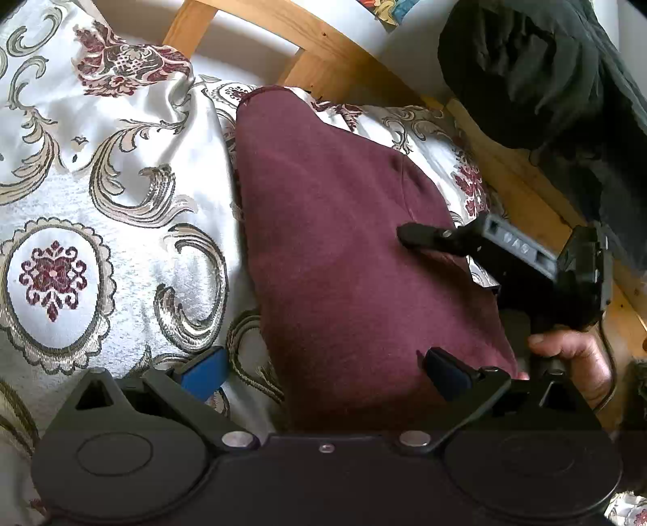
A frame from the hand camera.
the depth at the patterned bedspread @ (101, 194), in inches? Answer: 5.3 inches
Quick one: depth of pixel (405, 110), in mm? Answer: 428 millimetres
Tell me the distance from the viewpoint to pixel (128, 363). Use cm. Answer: 10.3 centimetres
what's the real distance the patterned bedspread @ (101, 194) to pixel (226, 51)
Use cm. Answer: 32.2 centimetres
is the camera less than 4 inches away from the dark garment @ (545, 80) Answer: No
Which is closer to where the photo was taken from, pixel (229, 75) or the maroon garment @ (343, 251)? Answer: The maroon garment @ (343, 251)
